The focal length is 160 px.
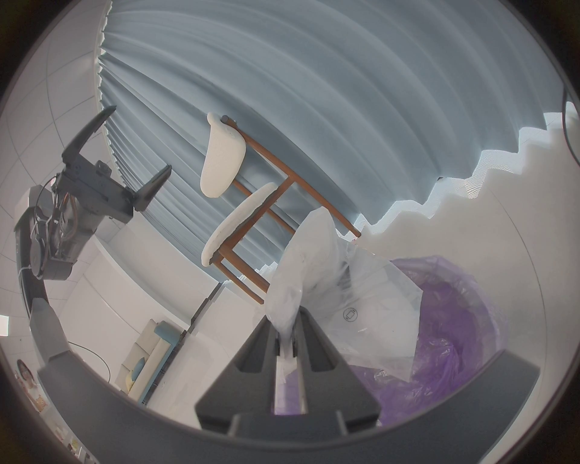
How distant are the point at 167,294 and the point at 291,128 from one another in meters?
4.286

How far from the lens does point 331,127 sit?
1.538ft

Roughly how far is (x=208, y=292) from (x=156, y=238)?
1823 millimetres

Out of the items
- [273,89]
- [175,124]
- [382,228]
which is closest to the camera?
[273,89]

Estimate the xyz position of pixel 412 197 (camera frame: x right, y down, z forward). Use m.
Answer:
(0.415, -0.118, 0.435)

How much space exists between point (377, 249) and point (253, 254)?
3.176ft

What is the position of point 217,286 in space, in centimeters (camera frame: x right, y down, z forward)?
(-169.0, 128.0, 341.9)

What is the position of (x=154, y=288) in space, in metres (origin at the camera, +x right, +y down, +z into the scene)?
(-3.258, 1.346, 2.924)

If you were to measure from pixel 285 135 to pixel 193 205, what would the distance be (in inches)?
39.65

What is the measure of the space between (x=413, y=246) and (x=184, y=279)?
413.3 cm

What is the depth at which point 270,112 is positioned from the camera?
1.462 feet

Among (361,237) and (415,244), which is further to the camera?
(361,237)

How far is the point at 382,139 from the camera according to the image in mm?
345

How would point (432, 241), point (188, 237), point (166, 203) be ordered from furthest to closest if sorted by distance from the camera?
point (188, 237), point (166, 203), point (432, 241)

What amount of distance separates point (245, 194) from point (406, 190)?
73.3cm

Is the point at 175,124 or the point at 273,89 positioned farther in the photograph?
the point at 175,124

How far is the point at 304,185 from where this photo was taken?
57.7 cm

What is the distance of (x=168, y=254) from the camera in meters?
3.145

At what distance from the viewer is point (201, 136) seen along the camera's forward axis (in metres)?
0.678

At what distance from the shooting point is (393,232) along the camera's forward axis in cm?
50.3

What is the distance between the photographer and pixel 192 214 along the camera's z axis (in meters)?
1.280

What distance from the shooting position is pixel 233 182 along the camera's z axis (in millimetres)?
783

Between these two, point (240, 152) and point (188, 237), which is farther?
point (188, 237)
